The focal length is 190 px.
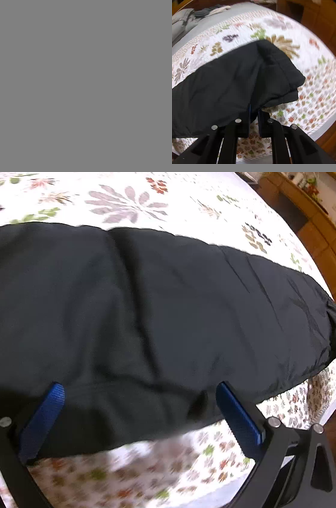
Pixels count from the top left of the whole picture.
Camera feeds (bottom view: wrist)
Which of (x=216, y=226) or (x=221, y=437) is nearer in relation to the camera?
(x=221, y=437)

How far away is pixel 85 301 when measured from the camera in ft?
0.426

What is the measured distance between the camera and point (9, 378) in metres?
0.092

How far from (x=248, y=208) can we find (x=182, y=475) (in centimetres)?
71.8

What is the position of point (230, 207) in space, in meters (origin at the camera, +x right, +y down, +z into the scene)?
(0.197, -0.371, 0.409)

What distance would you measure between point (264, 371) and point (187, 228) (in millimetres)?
260

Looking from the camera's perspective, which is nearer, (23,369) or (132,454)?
(23,369)

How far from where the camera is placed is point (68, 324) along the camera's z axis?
0.393 ft

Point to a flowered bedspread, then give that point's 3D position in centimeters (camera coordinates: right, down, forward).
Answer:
[127,198], at (-6.8, -27.6, 27.8)

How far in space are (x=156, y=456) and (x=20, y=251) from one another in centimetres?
22.0

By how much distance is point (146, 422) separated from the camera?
0.130 meters

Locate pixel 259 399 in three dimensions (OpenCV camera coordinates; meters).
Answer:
(0.109, 0.070, 0.191)

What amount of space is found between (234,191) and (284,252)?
0.368m

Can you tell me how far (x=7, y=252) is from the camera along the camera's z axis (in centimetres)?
10.7

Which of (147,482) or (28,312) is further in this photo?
(147,482)

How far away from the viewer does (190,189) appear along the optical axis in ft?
1.266

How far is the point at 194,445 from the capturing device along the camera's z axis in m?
0.155

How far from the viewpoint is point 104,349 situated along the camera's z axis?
12.8cm
